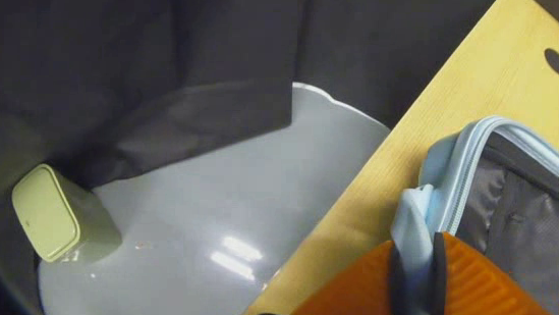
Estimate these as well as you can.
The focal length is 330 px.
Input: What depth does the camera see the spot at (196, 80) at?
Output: About 70.8 centimetres
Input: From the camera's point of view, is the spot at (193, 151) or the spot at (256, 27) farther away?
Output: The spot at (193, 151)
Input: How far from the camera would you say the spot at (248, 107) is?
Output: About 87.7 centimetres
